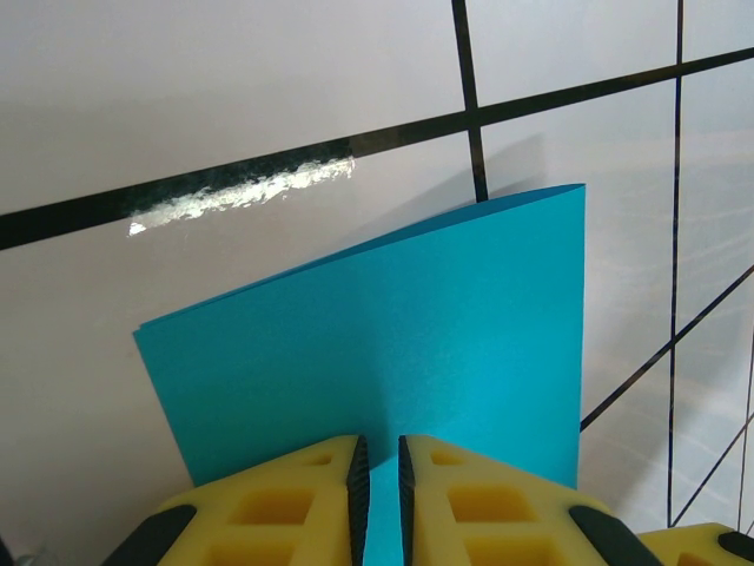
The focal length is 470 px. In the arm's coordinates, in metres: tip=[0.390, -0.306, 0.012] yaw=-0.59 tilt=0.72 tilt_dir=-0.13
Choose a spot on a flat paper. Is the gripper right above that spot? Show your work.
Flat paper: pixel (390, 317)
Where the gripper would land: (378, 453)
Gap right in the picture ≈ 0.000 m
Gap up in the picture ≈ 0.028 m
Picture right, in the arm's axes = (cos(yaw), sin(yaw)) = (cos(-0.59), sin(-0.59)) = (0.831, -0.556)
Picture up, in the arm's axes = (-sin(yaw), cos(yaw)) = (0.556, 0.831)
Move = gap right × picture right + gap up × picture up = 0.000 × (0.831, -0.556) + 0.028 × (0.556, 0.831) = (0.016, 0.023) m
New position = tip + move = (0.390, -0.306) + (0.016, 0.023) = (0.406, -0.283) m
Length of the move = √(0.016² + 0.023²) = 0.028 m
Lined up (within 0.02 m)? 0.028 ≥ 0.02, so no
